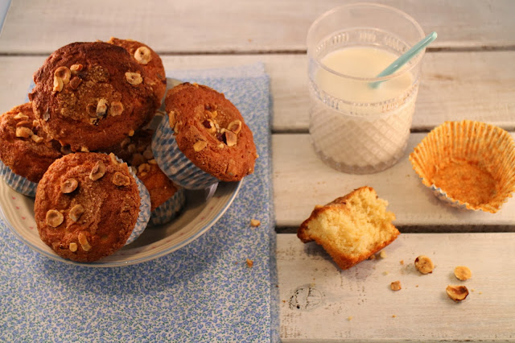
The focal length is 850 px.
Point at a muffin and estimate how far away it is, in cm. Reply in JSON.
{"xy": [92, 95], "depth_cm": 47.2}
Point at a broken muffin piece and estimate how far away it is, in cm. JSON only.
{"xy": [351, 227], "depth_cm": 50.0}
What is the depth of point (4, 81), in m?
0.625
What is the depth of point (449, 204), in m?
0.532
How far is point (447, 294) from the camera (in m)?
0.494
